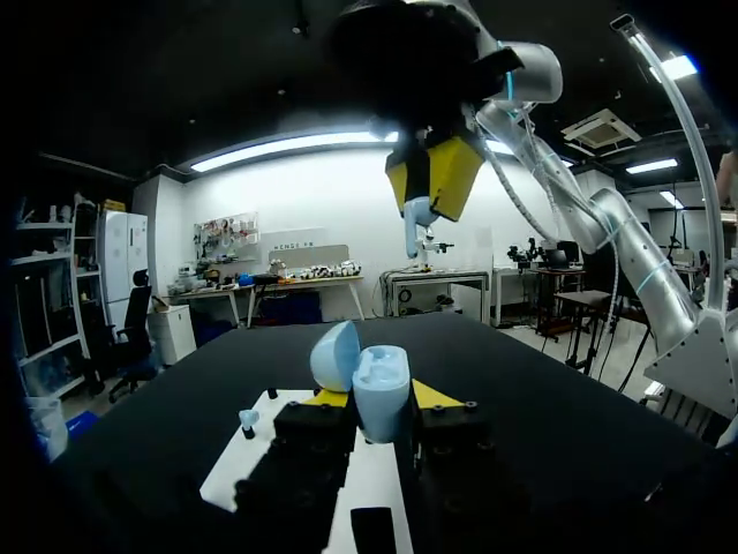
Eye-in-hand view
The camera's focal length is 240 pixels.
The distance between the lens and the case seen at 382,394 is 0.08 m.
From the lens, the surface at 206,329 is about 2.30 m away.
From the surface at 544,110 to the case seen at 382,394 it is 4.33 m.
